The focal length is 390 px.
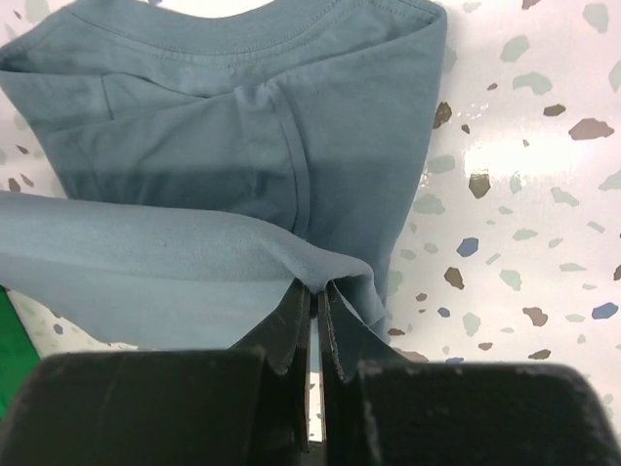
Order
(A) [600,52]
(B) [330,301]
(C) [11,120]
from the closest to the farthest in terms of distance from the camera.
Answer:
1. (B) [330,301]
2. (A) [600,52]
3. (C) [11,120]

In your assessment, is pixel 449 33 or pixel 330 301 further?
pixel 449 33

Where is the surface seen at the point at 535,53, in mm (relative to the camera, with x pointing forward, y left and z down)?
(197, -117, -94)

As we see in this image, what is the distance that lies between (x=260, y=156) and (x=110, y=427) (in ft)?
0.774

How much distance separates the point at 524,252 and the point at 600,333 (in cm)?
8.4

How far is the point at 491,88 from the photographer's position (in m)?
0.210

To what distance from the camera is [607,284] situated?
24.1cm

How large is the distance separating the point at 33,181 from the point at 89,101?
0.109 m

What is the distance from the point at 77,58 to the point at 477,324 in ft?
1.110

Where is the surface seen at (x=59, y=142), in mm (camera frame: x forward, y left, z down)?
(292, 190, -69)

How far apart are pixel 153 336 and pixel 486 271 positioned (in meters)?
0.249

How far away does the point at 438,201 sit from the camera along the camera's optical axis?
0.246m

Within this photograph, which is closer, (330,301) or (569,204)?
(330,301)

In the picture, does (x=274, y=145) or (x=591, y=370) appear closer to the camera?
(x=274, y=145)

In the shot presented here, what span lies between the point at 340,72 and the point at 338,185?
0.223 feet

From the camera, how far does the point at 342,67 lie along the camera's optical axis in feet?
0.723

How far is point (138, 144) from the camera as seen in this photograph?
0.276m

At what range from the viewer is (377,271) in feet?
0.883

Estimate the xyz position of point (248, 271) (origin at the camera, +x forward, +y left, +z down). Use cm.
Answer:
(16.4, 2.6, 1.6)

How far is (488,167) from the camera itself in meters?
0.229

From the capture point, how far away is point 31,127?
293 millimetres

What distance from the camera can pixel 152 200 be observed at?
0.964 feet

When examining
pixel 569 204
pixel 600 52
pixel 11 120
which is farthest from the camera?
pixel 11 120
